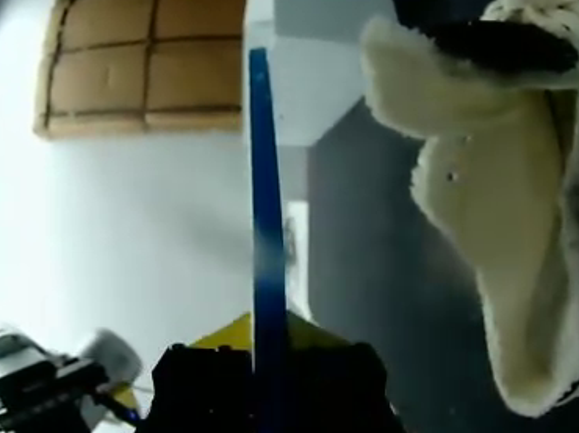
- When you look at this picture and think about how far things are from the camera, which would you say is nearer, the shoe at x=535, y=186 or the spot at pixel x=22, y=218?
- the shoe at x=535, y=186
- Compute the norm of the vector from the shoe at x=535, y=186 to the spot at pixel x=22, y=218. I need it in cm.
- 186.5 centimetres
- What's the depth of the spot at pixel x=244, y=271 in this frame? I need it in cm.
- 151.4 centimetres
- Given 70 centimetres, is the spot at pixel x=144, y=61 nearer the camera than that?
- no
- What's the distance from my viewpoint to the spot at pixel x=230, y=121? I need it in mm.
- 1359 millimetres
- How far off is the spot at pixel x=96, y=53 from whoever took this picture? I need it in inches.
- 48.4 inches
